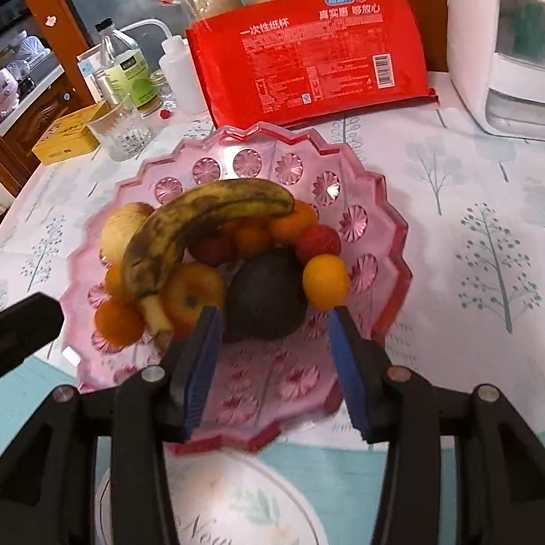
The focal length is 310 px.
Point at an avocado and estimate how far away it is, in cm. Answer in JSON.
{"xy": [266, 301], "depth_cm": 20.0}
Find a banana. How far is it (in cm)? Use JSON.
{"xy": [158, 246], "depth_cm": 19.4}
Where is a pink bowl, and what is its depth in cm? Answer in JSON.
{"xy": [268, 386], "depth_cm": 18.4}
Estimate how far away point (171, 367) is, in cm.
8.2
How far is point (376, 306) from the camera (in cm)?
17.7
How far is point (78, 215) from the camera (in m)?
0.39
